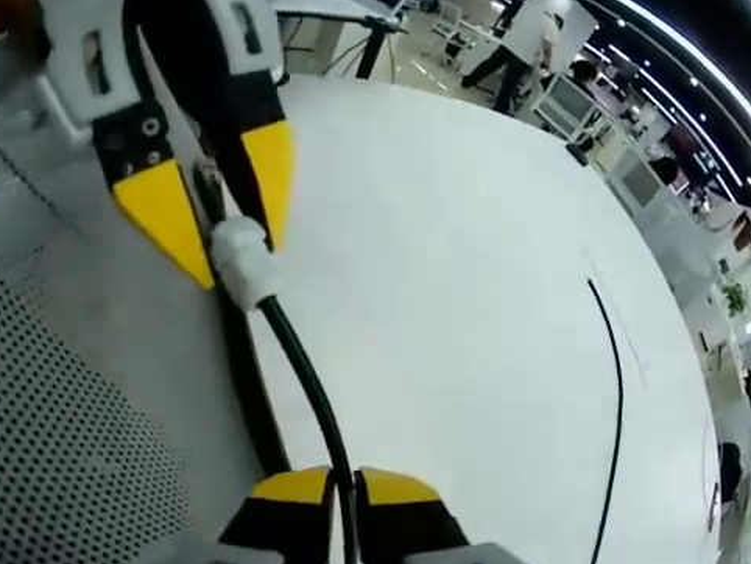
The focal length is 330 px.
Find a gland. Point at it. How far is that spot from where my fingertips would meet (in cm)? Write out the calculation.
Where the fingertips would meet: at (361, 476), depth ~ 12.5 cm
Gland: at (245, 259), depth ~ 9.6 cm
Ahead = object depth - fingertip depth = 9.6 - 12.5 = -2.9 cm
Right of the fingertips ~ -3.7 cm
Down from the fingertips ~ -8.2 cm
Total distance = sqrt(ahead**2 + right**2 + down**2) = sqrt((-2.9)**2 + (-3.7)**2 + (-8.2)**2) = 9.5 cm
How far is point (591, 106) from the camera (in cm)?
169.1
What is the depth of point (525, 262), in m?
0.395
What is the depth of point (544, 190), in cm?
53.9
